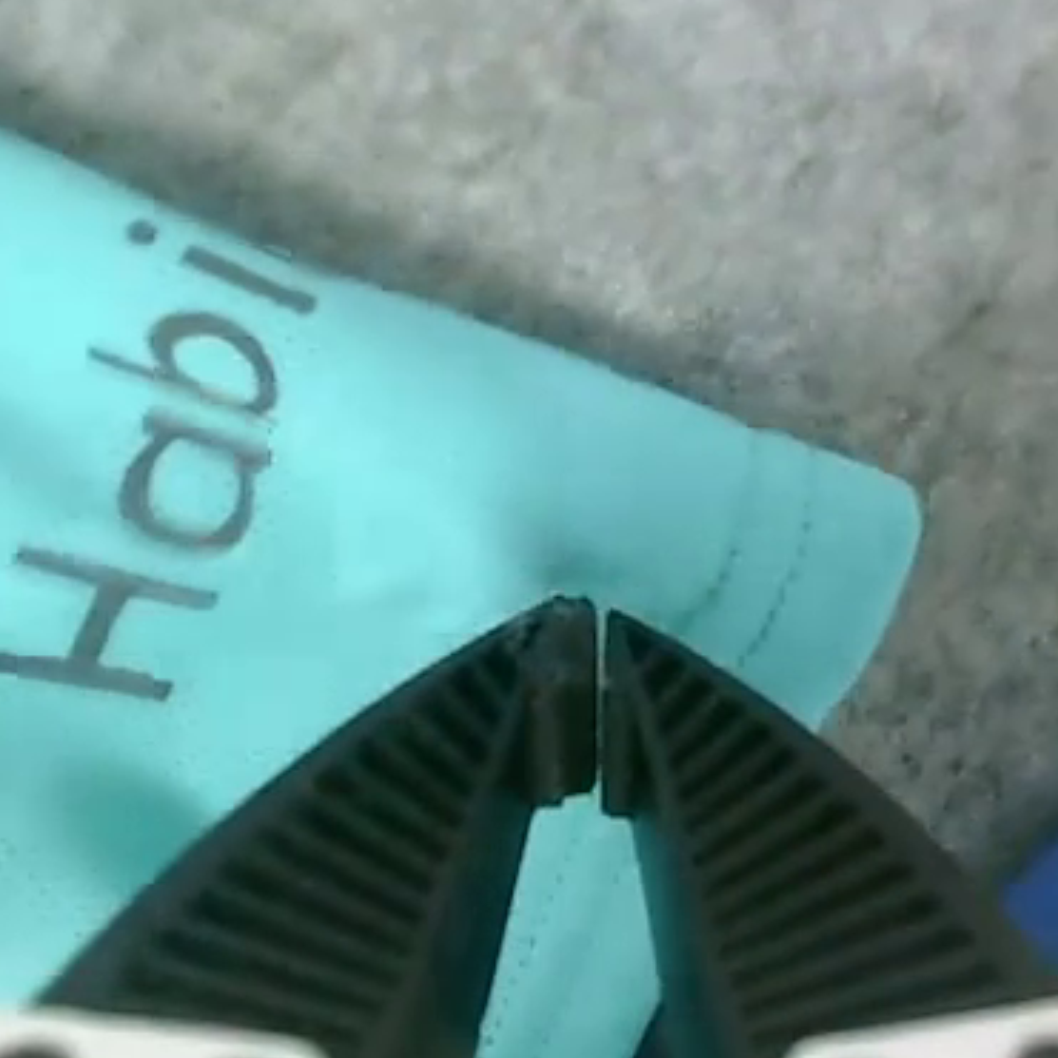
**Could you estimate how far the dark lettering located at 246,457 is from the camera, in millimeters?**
roughly 127 millimeters

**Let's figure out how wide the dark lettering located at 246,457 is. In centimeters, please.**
roughly 1.2 centimeters

